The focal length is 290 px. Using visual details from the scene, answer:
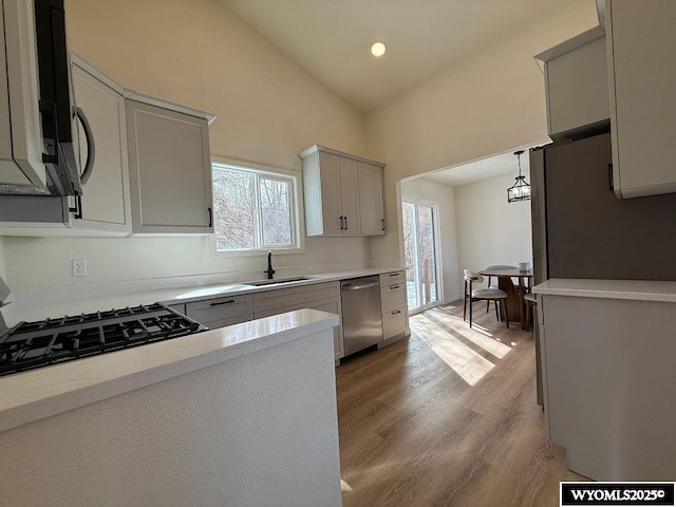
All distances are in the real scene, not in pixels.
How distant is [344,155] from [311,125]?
61 cm

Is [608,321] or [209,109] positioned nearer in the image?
[608,321]

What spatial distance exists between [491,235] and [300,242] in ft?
14.9

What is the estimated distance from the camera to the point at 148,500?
23.0 inches

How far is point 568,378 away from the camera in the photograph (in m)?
1.44

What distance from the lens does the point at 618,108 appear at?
4.32 feet

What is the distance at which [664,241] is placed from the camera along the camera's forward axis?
1.46 metres

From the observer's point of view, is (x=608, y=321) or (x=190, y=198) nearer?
(x=608, y=321)

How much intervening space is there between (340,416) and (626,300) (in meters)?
1.72

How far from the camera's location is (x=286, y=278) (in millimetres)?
3168

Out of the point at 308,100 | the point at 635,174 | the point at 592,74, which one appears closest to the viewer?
the point at 635,174

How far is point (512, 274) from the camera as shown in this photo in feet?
13.3

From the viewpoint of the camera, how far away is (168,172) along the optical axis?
2.20 meters

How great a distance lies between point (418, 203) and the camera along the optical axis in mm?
5469

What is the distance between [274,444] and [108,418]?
1.31 ft

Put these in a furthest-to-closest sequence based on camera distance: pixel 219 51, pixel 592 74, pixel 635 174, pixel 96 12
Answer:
pixel 219 51 > pixel 96 12 > pixel 592 74 > pixel 635 174

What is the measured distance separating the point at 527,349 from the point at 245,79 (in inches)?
163

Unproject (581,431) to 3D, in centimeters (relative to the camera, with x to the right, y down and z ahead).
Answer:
(118, 86, 141)

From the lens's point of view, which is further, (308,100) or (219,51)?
(308,100)

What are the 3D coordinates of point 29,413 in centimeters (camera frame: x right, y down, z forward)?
(-48, 25, 45)

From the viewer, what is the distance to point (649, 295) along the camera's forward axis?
3.95 ft

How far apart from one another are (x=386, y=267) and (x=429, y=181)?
2668 millimetres

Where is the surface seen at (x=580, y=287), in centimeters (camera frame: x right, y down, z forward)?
(120, 17, 143)
